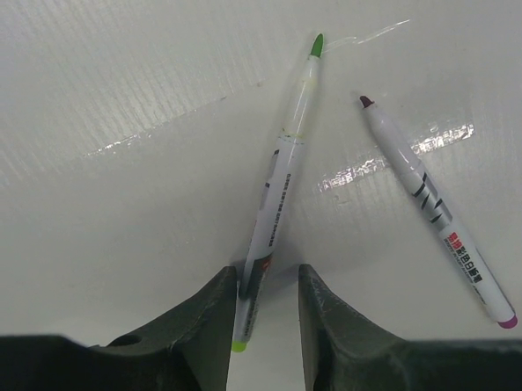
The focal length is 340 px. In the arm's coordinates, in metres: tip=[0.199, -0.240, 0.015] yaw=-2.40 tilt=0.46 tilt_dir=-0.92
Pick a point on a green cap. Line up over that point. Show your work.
Green cap: pixel (239, 347)
Going straight down, the gripper lands at: (267, 271)
Error right in the picture ≈ -0.014 m
Error up in the picture ≈ -0.042 m
Picture right, in the arm's axes = (cos(yaw), sin(yaw)) = (cos(-2.40), sin(-2.40)) = (-0.737, -0.675)
Picture up, in the arm's axes = (-sin(yaw), cos(yaw)) = (0.675, -0.737)
Move = error right × picture right + error up × picture up = -0.014 × (-0.737, -0.675) + (-0.042) × (0.675, -0.737) = (-0.018, 0.040) m
Target = tip + move = (0.199, -0.240) + (-0.018, 0.040) = (0.181, -0.200) m
Length of the move = √((-0.018)² + 0.040²) = 0.044 m
Lined up to begin with (within 0.02 m)? 0.044 ≥ 0.02, so no
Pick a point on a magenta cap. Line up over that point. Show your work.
Magenta cap: pixel (513, 321)
Going straight down, the gripper lands at: (267, 271)
Error right in the picture ≈ 0.117 m
Error up in the picture ≈ -0.028 m
Picture right, in the arm's axes = (cos(yaw), sin(yaw)) = (cos(-2.40), sin(-2.40)) = (-0.737, -0.675)
Picture up, in the arm's axes = (-sin(yaw), cos(yaw)) = (0.675, -0.737)
Move = error right × picture right + error up × picture up = 0.117 × (-0.737, -0.675) + (-0.028) × (0.675, -0.737) = (-0.105, -0.058) m
Target = tip + move = (0.199, -0.240) + (-0.105, -0.058) = (0.094, -0.298) m
Length of the move = √((-0.105)² + (-0.058)²) = 0.120 m
Lined up to begin with (within 0.02 m)? 0.120 ≥ 0.02, so no
